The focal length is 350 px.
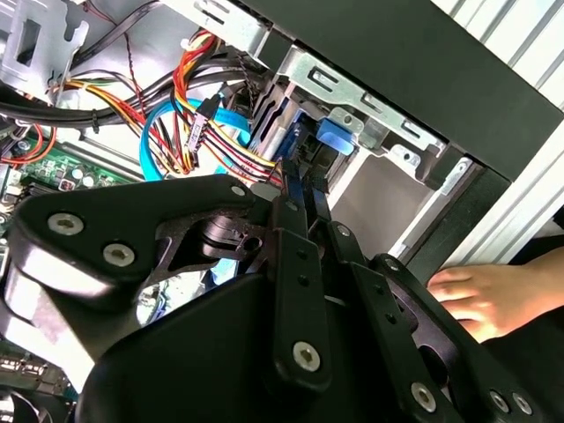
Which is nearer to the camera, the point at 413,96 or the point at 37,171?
the point at 413,96

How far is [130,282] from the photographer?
6.5 cm

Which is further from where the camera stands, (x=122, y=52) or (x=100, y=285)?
(x=122, y=52)

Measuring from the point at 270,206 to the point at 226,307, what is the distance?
0.06 metres

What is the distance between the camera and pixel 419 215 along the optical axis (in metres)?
0.17

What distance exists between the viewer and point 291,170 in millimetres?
153

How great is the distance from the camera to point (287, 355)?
6.2 centimetres

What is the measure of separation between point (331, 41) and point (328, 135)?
0.04m

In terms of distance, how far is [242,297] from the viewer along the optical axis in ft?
0.26

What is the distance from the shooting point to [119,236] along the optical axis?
71 mm

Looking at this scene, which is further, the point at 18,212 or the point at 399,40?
the point at 399,40

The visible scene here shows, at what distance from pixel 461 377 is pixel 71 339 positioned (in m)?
0.09

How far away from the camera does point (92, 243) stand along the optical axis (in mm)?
67

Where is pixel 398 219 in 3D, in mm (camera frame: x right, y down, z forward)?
(69, 6, 203)

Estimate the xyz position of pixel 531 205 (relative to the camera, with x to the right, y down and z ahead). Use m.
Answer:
(0.287, -0.004, 0.394)

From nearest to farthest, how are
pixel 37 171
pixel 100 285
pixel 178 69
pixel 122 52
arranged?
pixel 100 285
pixel 178 69
pixel 122 52
pixel 37 171

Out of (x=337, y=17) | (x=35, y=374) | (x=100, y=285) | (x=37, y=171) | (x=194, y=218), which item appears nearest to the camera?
(x=100, y=285)

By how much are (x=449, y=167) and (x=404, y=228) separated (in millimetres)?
40

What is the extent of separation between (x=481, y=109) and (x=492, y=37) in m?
0.22

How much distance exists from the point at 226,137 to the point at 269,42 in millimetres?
49

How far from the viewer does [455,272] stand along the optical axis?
404mm

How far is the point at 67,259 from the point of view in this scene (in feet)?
0.20

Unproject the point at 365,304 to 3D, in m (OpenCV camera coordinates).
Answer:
(0.021, 0.024, 0.086)
